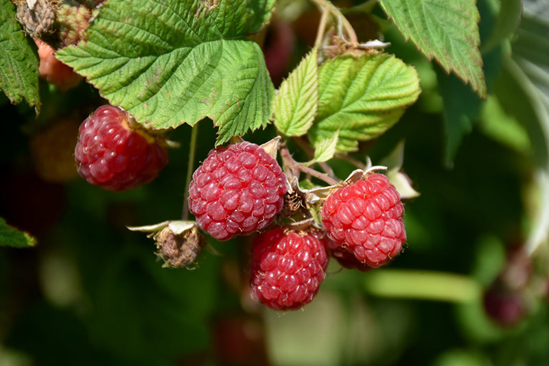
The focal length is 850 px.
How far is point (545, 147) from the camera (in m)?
0.25
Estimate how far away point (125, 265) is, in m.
0.27
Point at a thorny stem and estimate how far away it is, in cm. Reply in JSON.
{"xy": [189, 170], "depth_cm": 18.3}
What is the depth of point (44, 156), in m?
0.21
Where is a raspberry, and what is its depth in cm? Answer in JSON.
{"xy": [237, 190], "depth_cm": 16.7}
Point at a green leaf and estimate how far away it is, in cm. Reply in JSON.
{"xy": [361, 97], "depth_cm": 18.5}
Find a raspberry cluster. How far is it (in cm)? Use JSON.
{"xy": [289, 246], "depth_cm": 17.4}
